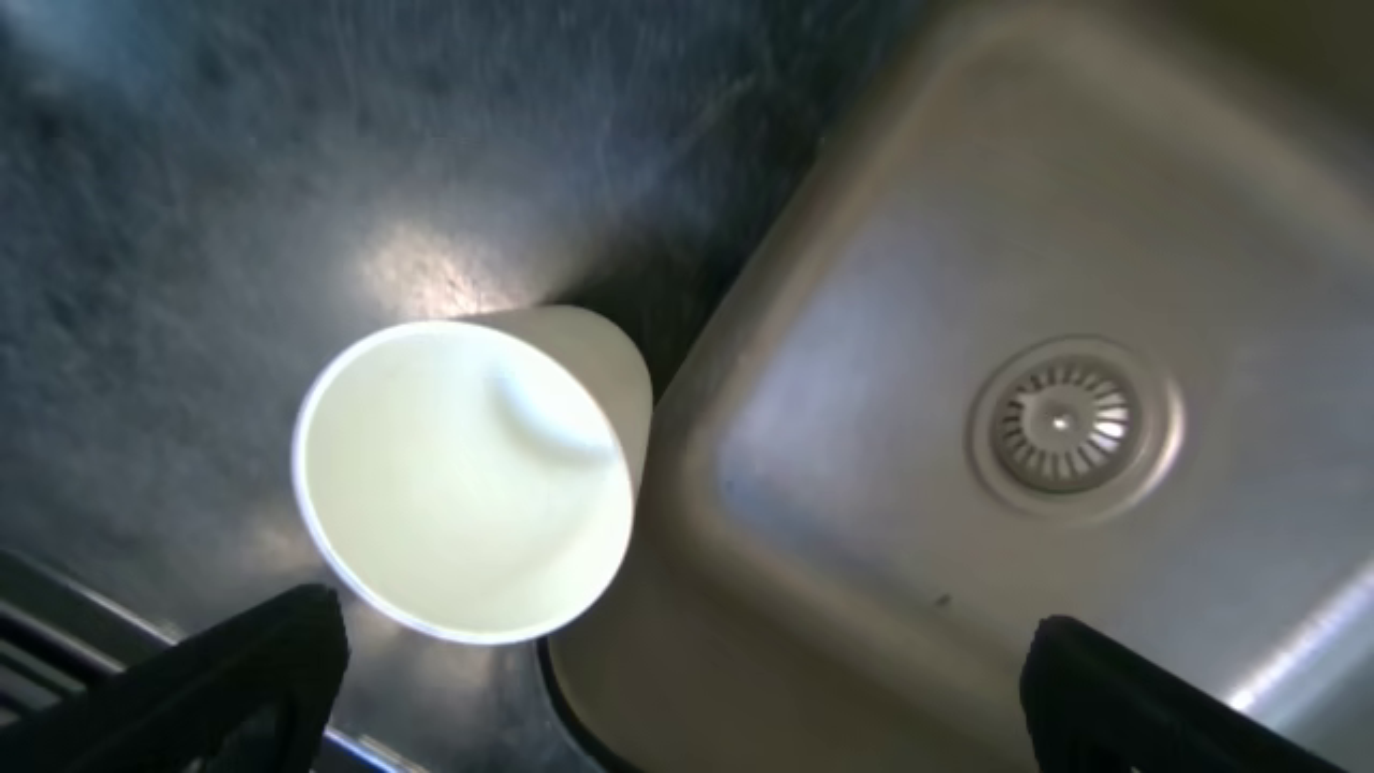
Of the round drain at <1076, 439> and the white cup at <469, 441>, the lower depth value goes to the white cup.
The breadth of the round drain at <1076, 439> is about 110 mm.
